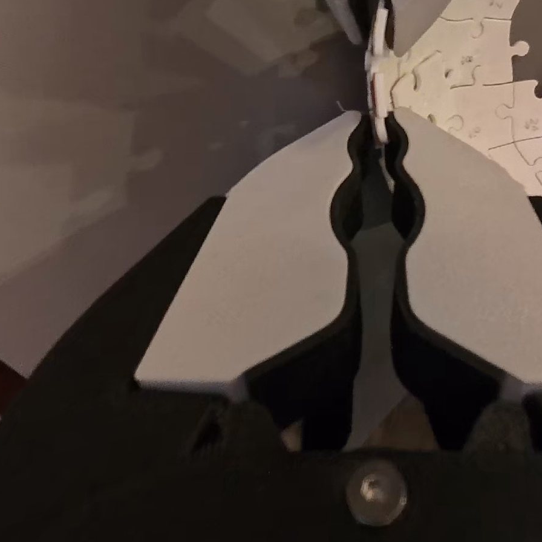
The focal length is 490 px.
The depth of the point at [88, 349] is 7.8 cm.
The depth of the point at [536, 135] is 15.1 cm.
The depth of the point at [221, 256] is 8.7 cm.
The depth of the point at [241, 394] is 7.0 cm.
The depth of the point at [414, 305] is 7.3 cm.
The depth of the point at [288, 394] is 7.5 cm.
